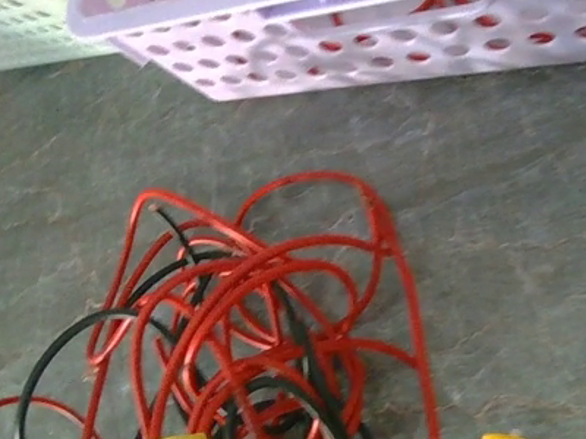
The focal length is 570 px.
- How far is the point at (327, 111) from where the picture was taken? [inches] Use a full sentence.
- From where the picture was taken, the point at (327, 111) is about 10.2 in away.
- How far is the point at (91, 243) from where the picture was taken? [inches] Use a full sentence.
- From where the picture was taken, the point at (91, 243) is about 12.4 in away.
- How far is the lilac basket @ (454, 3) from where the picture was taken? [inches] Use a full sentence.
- From where the picture was taken, the lilac basket @ (454, 3) is about 7.2 in away.
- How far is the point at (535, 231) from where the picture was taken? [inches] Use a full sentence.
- From where the picture was taken, the point at (535, 231) is about 7.6 in away.
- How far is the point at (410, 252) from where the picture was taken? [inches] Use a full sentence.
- From where the picture was taken, the point at (410, 252) is about 8.5 in away.
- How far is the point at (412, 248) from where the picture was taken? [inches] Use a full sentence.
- From where the picture was taken, the point at (412, 248) is about 8.5 in away.
